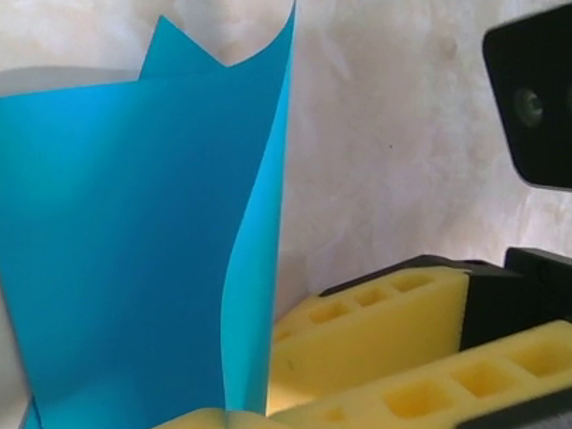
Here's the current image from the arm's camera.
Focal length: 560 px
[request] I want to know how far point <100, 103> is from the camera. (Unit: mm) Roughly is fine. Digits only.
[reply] 108
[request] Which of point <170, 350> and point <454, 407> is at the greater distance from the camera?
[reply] point <170, 350>
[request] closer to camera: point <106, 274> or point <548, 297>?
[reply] point <106, 274>
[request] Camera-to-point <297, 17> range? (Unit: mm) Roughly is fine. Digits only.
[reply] 161
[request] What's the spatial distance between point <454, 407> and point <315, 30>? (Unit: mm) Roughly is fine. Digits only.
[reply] 118
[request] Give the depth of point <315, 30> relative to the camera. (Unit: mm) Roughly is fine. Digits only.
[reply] 167
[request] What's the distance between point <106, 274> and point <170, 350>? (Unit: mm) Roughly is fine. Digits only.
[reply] 21
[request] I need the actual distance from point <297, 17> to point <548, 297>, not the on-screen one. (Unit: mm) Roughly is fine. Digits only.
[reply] 98
